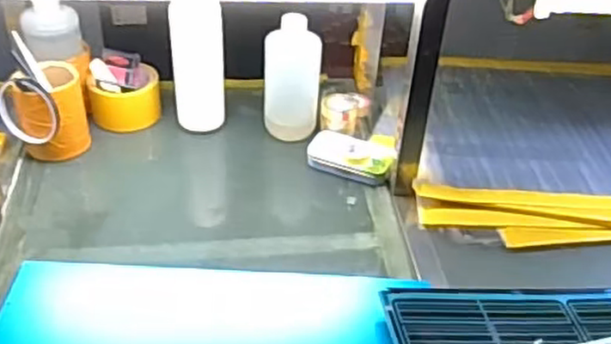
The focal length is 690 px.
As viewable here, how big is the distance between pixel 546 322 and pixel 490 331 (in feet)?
0.221

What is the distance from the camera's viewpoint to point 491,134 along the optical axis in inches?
38.62

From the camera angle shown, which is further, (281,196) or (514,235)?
(281,196)

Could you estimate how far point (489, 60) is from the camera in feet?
3.829

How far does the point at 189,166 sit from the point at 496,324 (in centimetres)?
50.8

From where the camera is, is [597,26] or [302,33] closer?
[302,33]

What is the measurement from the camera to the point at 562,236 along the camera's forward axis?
2.744ft

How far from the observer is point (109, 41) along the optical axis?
0.948m

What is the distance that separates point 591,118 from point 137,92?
26.51 inches

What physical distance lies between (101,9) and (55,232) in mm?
323

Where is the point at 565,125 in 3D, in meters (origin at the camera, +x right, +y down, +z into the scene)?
(0.388, -0.070, 1.019)

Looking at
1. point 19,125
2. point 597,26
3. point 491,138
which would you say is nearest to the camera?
point 19,125

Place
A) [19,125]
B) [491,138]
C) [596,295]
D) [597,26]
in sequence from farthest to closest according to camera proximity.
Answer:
[597,26]
[491,138]
[19,125]
[596,295]

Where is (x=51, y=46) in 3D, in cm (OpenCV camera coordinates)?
(-32.6, -16.1, 89.5)

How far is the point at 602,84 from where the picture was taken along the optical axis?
1.154m

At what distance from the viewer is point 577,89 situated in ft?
3.694

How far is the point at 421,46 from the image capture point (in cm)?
74.4

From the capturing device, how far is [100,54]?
3.118ft

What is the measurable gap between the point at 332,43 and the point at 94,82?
366 millimetres

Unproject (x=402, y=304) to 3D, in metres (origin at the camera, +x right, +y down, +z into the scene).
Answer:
(0.101, 0.138, 0.702)

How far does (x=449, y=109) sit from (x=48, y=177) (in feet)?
1.862

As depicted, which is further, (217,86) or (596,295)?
(217,86)

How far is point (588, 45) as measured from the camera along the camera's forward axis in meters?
1.854
